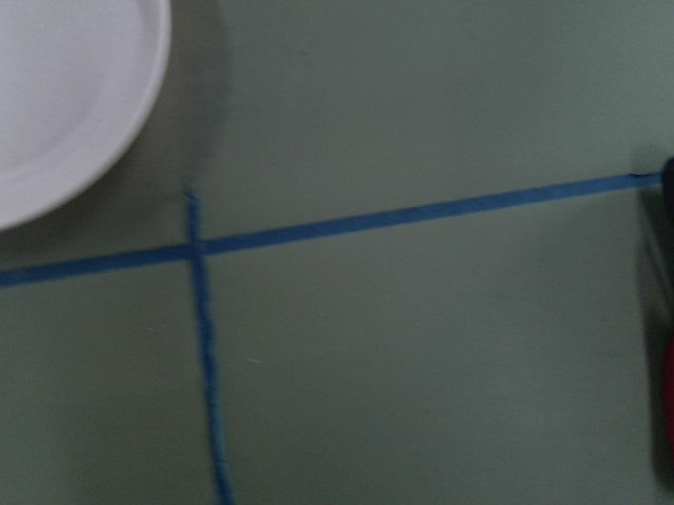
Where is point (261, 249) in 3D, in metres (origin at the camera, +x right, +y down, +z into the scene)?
(-0.047, -0.003, 0.304)

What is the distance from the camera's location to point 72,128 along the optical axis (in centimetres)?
28.2

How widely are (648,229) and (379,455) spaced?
0.789 ft

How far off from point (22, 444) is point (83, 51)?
9.17 inches

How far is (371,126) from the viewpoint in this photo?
0.315 metres

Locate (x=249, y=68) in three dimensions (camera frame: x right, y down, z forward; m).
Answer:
(-0.055, -0.116, 0.304)

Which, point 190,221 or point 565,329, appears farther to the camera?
point 565,329

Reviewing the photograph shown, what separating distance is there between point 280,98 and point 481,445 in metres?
0.261

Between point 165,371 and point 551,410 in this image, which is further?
point 551,410

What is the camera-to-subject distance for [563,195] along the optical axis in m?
0.331

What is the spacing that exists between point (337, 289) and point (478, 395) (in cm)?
11.8

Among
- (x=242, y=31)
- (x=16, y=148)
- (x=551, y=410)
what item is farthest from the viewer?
(x=551, y=410)

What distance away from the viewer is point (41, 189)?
269mm

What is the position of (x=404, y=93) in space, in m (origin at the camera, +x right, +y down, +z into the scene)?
(0.044, -0.105, 0.317)

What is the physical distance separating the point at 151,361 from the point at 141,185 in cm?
10.6

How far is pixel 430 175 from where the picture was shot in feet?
1.051

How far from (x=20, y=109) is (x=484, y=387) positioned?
33.0 centimetres

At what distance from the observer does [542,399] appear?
33.1 centimetres

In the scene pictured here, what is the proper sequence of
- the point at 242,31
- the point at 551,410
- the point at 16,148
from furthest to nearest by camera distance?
the point at 551,410 > the point at 242,31 > the point at 16,148

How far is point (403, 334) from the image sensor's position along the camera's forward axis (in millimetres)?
319

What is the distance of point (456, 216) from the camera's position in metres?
0.321

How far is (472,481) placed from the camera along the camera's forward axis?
0.324 m
